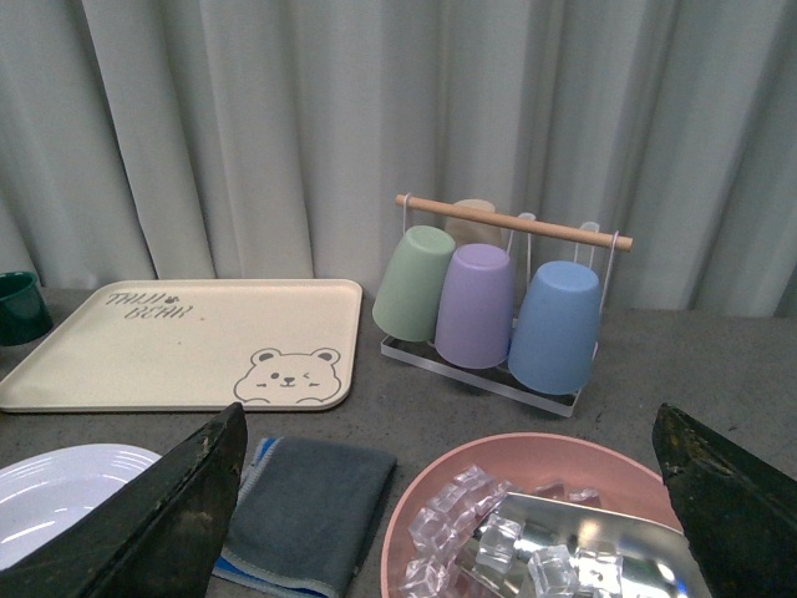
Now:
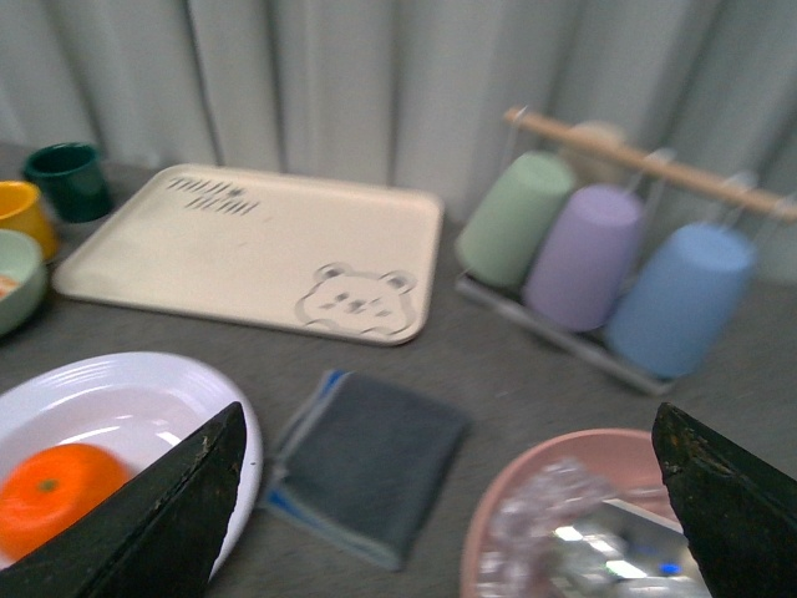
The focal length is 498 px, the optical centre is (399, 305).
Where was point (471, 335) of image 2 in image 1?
[396, 392]
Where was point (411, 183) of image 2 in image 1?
[331, 274]
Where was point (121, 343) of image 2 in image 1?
[60, 446]
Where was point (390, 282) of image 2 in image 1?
[319, 356]
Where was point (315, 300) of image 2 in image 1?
[251, 381]
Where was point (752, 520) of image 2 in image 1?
on the gripper
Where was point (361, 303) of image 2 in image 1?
[294, 378]
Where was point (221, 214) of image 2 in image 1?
[157, 320]
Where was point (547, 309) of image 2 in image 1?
[454, 354]
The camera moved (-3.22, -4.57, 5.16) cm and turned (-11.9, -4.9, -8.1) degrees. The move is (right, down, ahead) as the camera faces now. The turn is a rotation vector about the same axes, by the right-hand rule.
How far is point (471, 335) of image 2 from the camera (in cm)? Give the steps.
Same point in image 1: (396, 392)
Lens distortion: small
Without the rotation = (396, 392) rotated by (11.9, 4.9, 8.1) degrees = (434, 290)
Parallax in y = 290 − 335 = -45 px
Pixels from centre = 290 − 305 = -15 px
Depth = (focal length × move down − pixels from centre × move ahead) ÷ parallax = (498 × (-4.57) − (-15) × 5.16) ÷ (-45) = (-2275.86 − (-77.4)) ÷ (-45) = -2198.46 ÷ (-45) = 48.9 cm
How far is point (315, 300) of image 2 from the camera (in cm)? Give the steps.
Same point in image 1: (251, 381)
Lens distortion: small
Without the rotation = (251, 381) rotated by (11.9, 4.9, 8.1) degrees = (295, 259)
Parallax in y = 259 − 300 = -41 px
Pixels from centre = 259 − 305 = -46 px
Depth = (focal length × move down − pixels from centre × move ahead) ÷ parallax = (498 × (-4.57) − (-46) × 5.16) ÷ (-41) = (-2275.86 − (-237.36)) ÷ (-41) = -2038.5 ÷ (-41) = 49.7 cm
